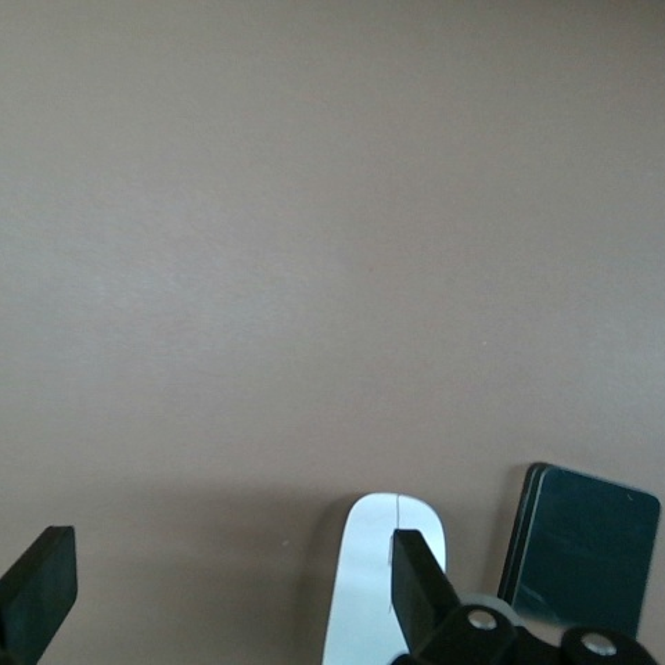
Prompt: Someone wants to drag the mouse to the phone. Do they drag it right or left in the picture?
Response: right

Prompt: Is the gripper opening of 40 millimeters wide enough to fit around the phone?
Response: No

